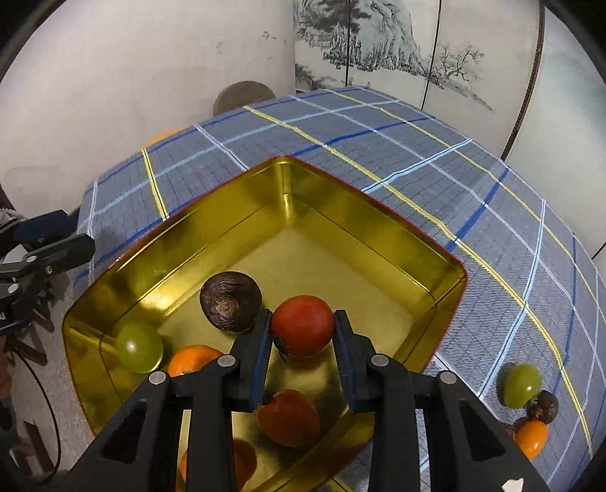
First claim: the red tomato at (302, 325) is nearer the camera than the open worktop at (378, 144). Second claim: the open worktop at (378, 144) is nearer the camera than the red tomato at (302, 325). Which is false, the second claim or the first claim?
the second claim

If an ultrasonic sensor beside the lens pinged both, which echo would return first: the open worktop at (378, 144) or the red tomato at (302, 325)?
the red tomato

